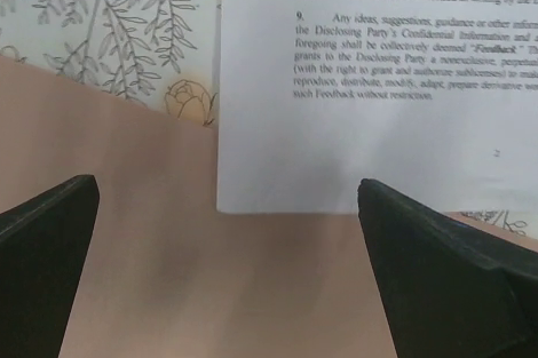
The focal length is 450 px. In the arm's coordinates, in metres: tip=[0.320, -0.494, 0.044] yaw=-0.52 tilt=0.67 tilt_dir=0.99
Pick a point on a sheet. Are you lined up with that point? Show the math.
Sheet: pixel (416, 20)
Going straight down, the gripper lands at: (224, 171)
Gap right in the image ≈ 0.067 m
Gap up in the image ≈ 0.056 m
Image right, in the arm's axes = (cos(yaw), sin(yaw)) = (cos(-0.52), sin(-0.52)) = (0.868, -0.497)
Image up, in the arm's axes = (-sin(yaw), cos(yaw)) = (0.497, 0.868)
Move = gap right · image right + gap up · image up = 0.067 · (0.868, -0.497) + 0.056 · (0.497, 0.868) = (0.086, 0.015) m
Goal = tip + move = (0.320, -0.494) + (0.086, 0.015) = (0.406, -0.479) m
Distance to move = √(0.086² + 0.015²) = 0.087 m
Lined up (within 0.02 m)? 0.087 ≥ 0.02, so no
